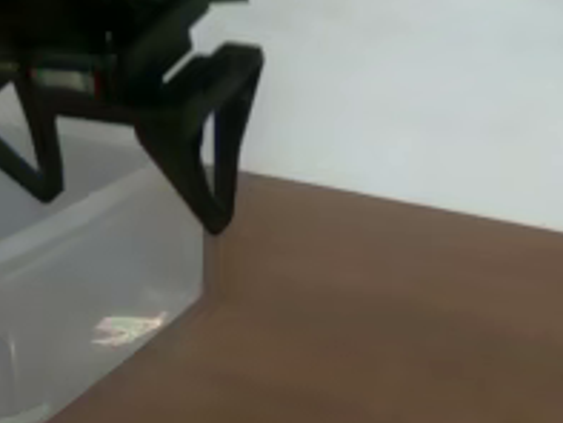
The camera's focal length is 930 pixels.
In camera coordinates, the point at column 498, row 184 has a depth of 25.4 inches.
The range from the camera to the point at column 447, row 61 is 25.0 inches.
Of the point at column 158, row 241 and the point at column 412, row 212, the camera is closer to the point at column 158, row 241.
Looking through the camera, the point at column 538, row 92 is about 24.0 inches away.
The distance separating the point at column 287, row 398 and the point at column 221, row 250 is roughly 7.1 inches.
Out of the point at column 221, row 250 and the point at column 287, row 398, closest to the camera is the point at column 287, row 398.
